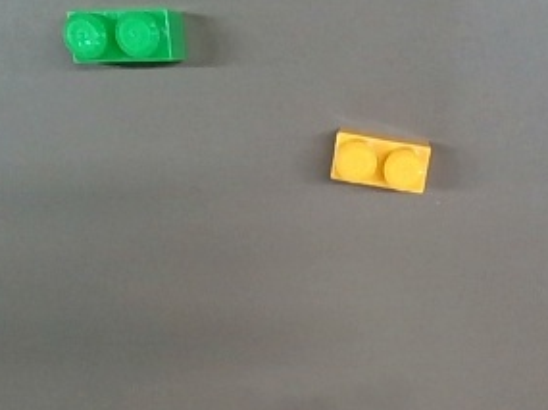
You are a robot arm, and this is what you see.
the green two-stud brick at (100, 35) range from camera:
45 cm.
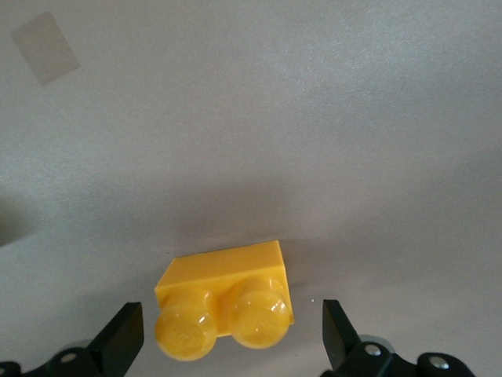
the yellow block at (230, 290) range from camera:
14 cm.
